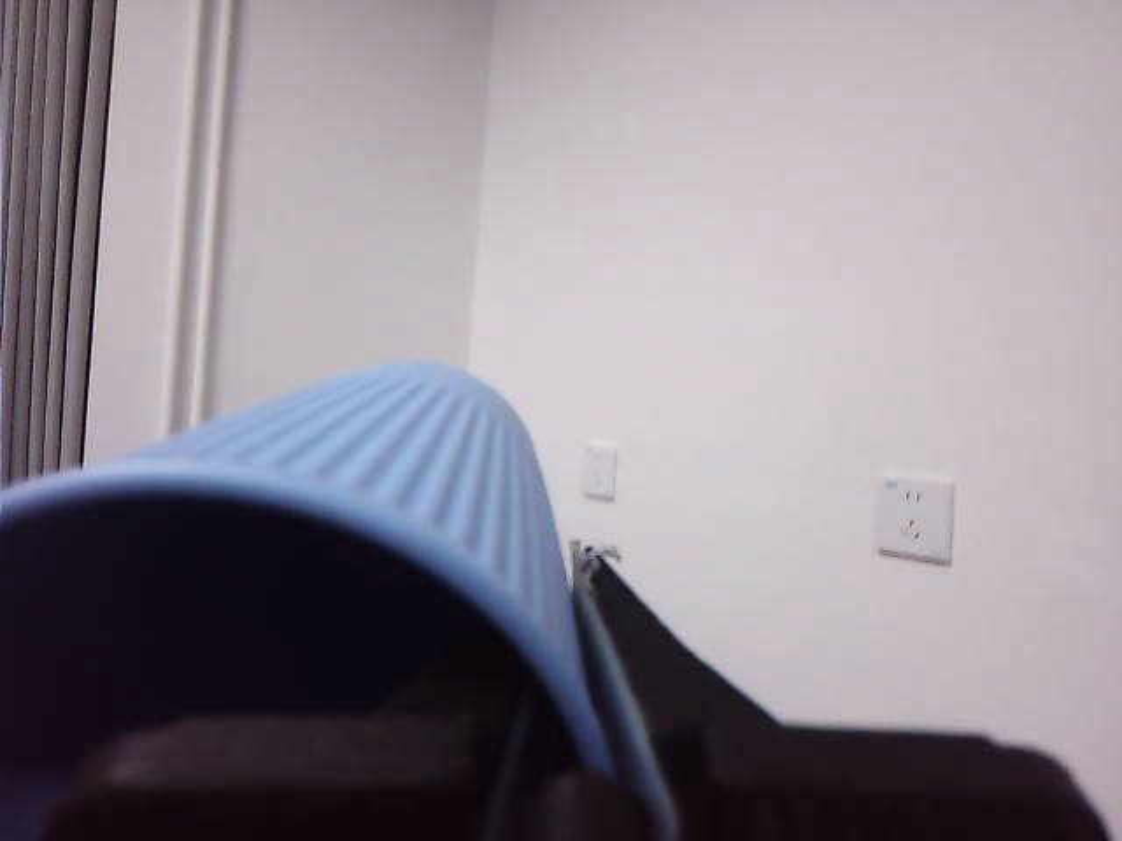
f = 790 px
What does the wall socket at [914, 507] measure across? Answer: 86 mm
Give me the range from the camera to the wall socket at [914, 507]. Answer: 931 mm
